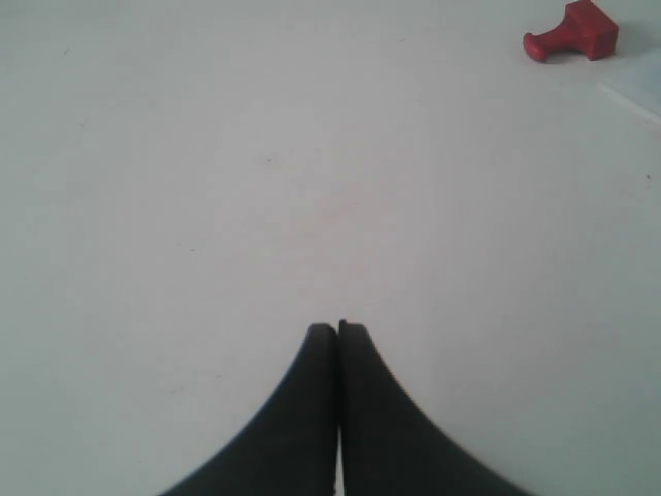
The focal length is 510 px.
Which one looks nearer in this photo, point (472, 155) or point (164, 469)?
point (164, 469)

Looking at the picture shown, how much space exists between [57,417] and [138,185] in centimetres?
14.1

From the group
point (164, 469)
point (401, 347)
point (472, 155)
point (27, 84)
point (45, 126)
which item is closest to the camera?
point (164, 469)

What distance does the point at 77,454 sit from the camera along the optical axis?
21.3cm

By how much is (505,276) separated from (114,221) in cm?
21.7

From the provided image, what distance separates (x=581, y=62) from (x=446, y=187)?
152 mm

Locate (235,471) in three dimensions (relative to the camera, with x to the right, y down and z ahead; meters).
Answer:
(-0.012, 0.030, 0.063)

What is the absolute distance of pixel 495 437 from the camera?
202mm

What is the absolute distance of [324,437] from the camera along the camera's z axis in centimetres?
7.3

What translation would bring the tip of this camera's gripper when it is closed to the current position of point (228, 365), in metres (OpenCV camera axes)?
(-0.047, 0.032, 0.112)

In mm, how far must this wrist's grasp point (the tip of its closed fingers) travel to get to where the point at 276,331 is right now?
125

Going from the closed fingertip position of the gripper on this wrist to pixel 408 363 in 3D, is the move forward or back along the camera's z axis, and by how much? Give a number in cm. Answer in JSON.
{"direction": "forward", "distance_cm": 10.5}

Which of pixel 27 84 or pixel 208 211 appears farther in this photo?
pixel 27 84

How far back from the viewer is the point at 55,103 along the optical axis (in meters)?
0.380

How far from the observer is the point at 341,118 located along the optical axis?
0.338 meters

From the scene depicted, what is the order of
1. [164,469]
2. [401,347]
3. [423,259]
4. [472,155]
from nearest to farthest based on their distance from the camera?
[164,469] → [401,347] → [423,259] → [472,155]

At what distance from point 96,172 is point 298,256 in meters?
0.153

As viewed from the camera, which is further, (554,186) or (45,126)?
(45,126)

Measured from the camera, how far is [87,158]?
0.336 m

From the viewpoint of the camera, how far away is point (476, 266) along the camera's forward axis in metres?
0.253

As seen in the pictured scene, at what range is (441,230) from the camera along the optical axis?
0.270 metres

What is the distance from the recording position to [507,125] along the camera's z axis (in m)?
0.318

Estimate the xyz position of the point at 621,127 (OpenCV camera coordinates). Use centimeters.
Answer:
(17.5, -5.8, 30.7)

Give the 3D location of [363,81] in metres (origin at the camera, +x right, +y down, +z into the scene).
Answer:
(0.024, -0.103, 0.363)

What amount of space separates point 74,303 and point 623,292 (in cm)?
26.7

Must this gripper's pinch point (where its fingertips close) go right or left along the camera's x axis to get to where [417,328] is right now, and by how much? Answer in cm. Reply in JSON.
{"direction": "right", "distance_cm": 3.9}

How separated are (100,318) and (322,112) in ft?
0.616
